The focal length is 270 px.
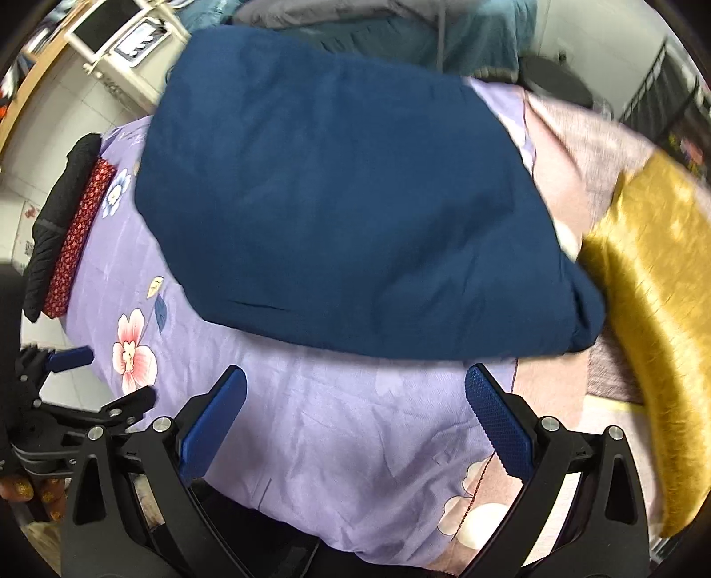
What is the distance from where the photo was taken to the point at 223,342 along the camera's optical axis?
13.40 inches

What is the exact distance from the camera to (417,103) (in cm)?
20.7

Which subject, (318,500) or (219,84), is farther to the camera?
(318,500)

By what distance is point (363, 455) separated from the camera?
255 mm

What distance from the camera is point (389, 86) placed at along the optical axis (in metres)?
0.211

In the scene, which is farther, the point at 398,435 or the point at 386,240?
the point at 398,435

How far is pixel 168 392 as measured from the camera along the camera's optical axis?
34.5 centimetres

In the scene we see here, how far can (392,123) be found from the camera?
198 mm

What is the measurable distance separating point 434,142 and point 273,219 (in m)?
0.145

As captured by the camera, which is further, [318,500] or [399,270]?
[318,500]

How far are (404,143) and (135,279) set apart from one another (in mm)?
533

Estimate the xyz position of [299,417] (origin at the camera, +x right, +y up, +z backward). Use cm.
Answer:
(-6.3, -14.3, -28.5)

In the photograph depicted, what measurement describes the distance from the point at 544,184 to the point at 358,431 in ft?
1.212

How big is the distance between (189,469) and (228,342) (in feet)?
1.019

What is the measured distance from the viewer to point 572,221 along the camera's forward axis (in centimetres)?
24.6

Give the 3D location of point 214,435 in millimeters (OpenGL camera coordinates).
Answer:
(-48, -49, -75)

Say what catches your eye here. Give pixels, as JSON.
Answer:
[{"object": "gold fabric", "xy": [658, 311]}]

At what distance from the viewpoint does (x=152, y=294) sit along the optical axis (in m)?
0.397
